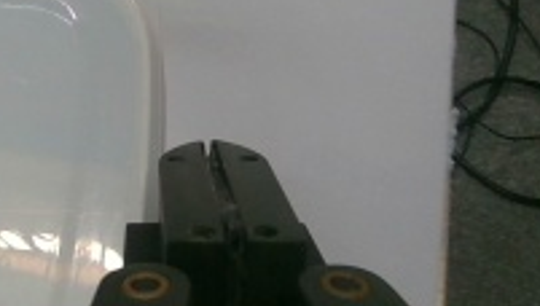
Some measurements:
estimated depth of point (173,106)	182 millimeters
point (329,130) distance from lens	184 millimeters
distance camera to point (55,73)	183 millimeters
